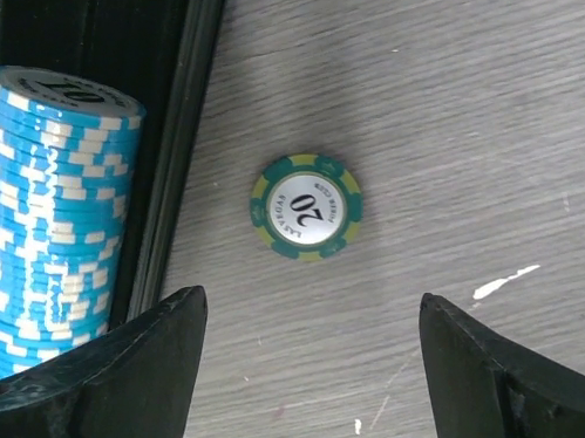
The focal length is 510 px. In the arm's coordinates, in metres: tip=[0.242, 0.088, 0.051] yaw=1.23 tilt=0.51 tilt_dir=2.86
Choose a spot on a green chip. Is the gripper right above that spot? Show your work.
Green chip: at (307, 192)
Spot straight below the gripper: (314, 252)
Error right in the image: about -0.003 m
Error up in the image: about 0.022 m
Image right, in the arm's axes = (cos(yaw), sin(yaw)) = (cos(1.23), sin(1.23)) = (0.334, 0.942)
Image up, in the arm's axes = (-sin(yaw), cos(yaw)) = (-0.942, 0.334)
Move = error right * image right + error up * image up = -0.003 * (0.334, 0.942) + 0.022 * (-0.942, 0.334) = (-0.022, 0.005) m
New position = tip + move = (0.242, 0.088) + (-0.022, 0.005) = (0.220, 0.093) m
Length of the move = sqrt((-0.022)^2 + 0.005^2) = 0.023 m
Lined up (within 0.02 m)? 0.023 >= 0.02, so no
